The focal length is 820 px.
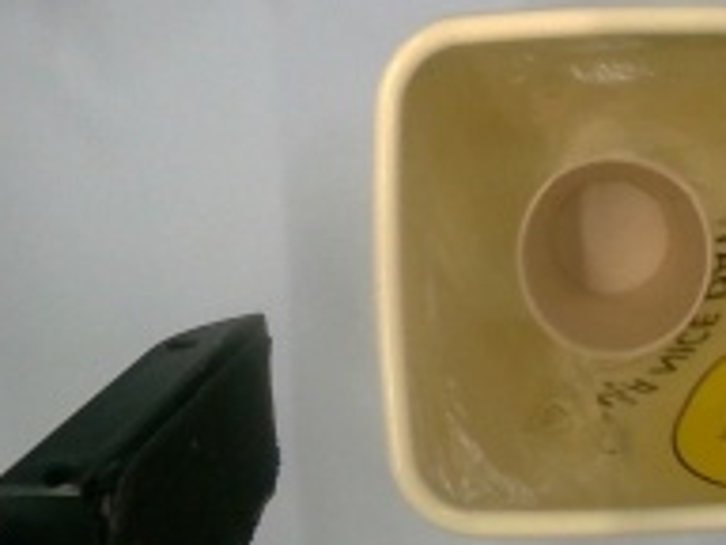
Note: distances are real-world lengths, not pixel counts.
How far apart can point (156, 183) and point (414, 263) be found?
0.19 metres

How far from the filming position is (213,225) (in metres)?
0.41

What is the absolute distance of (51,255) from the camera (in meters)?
0.42

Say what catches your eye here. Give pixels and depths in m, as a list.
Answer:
- tub [436,342]: 0.273 m
- cup [614,251]: 0.369 m

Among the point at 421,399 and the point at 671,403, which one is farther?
the point at 671,403

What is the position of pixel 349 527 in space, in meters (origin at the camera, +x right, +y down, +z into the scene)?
(-0.006, 0.124, 0.398)

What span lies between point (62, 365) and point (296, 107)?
164 millimetres

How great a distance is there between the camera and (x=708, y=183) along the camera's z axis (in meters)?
0.34

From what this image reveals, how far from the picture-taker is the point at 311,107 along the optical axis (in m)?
0.40

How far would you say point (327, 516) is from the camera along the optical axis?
0.40 meters

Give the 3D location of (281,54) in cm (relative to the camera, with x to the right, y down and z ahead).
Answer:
(-3.5, -10.0, 40.1)

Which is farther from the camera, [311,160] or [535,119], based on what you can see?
[311,160]

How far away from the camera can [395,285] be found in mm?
249

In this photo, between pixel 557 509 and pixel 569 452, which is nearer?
pixel 557 509

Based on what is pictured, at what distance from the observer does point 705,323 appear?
326 millimetres

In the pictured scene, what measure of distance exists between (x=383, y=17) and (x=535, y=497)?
0.24 m

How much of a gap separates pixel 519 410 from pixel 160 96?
0.22 metres

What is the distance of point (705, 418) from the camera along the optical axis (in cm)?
28.4
